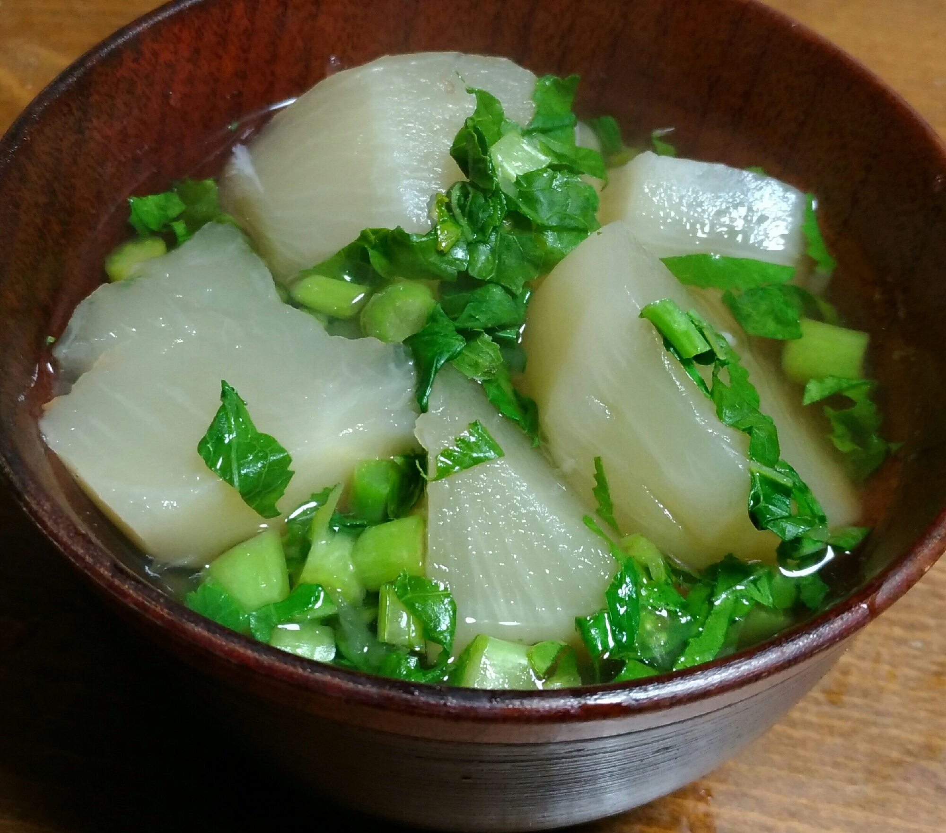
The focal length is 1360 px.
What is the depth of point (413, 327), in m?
0.170
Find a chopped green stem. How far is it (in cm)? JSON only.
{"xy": [824, 352], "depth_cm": 17.8}
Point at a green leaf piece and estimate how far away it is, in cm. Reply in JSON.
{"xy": [765, 461], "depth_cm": 15.6}
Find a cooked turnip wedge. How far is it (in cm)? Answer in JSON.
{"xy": [179, 394], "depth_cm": 15.7}
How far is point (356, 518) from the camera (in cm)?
15.9
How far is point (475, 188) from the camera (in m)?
0.175
